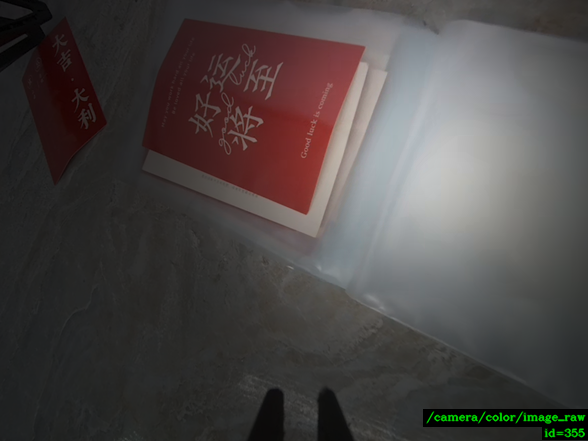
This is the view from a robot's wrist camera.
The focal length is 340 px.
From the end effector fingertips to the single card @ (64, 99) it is 44 centimetres.
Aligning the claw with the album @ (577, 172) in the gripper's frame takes 13 centimetres right and 3 centimetres up.
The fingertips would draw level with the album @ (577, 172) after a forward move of 9 centimetres.
